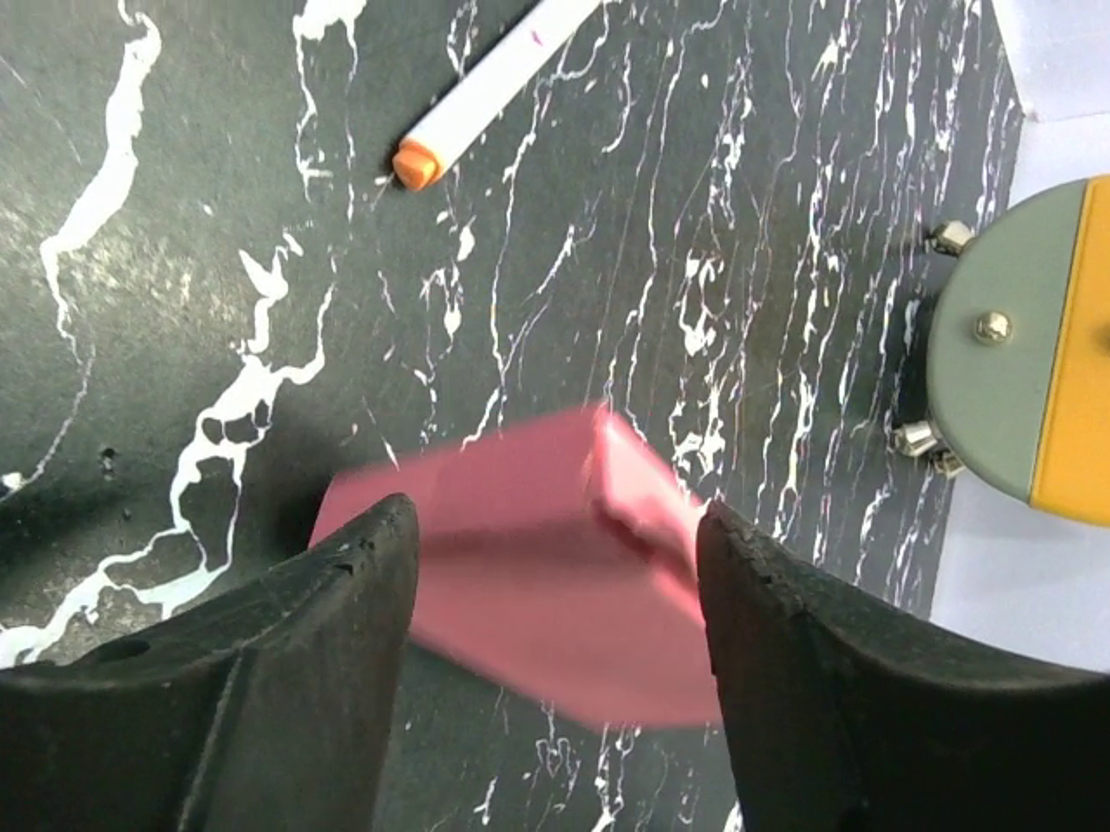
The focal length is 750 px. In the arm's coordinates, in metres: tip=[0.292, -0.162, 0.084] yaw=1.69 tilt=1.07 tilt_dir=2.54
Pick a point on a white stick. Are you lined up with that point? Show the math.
White stick: at (443, 134)
Spot straight below the gripper: (553, 512)
Gap right in the image ≈ 0.025 m, after correcting for the viewing angle (in raw pixels, the point is left of the landing spot)
Gap up in the image ≈ 0.084 m
Image right, in the arm's axes = (cos(yaw), sin(yaw)) = (cos(1.69), sin(1.69)) = (-0.119, 0.993)
Image up, in the arm's axes = (-sin(yaw), cos(yaw)) = (-0.993, -0.119)
Move = gap right · image right + gap up · image up = 0.025 · (-0.119, 0.993) + 0.084 · (-0.993, -0.119) = (-0.086, 0.015) m
Target = tip + move = (0.292, -0.162) + (-0.086, 0.015) = (0.206, -0.147) m
Length of the move = √((-0.086)² + 0.015²) = 0.087 m
Lined up (within 0.02 m)? 0.087 ≥ 0.02, so no
